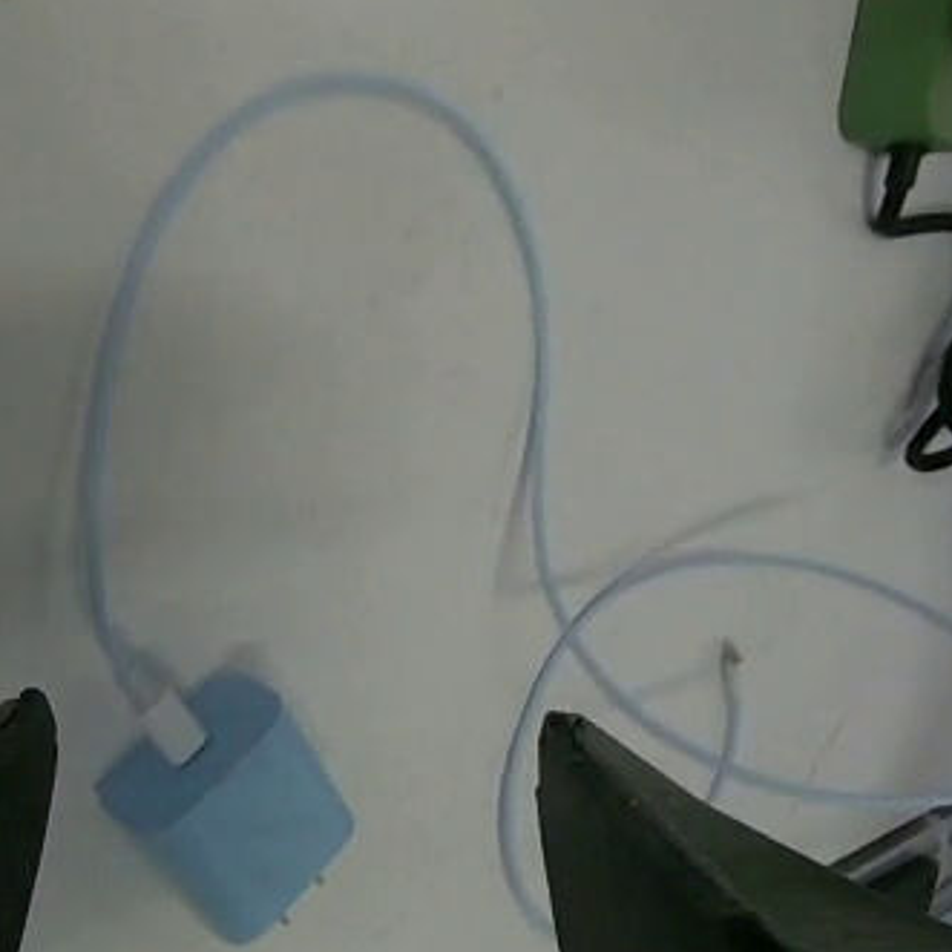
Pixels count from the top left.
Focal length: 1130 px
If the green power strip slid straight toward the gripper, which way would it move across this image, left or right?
Left.
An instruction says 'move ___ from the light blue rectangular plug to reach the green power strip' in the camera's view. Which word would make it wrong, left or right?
Left.
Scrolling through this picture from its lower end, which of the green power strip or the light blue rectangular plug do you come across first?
The light blue rectangular plug.
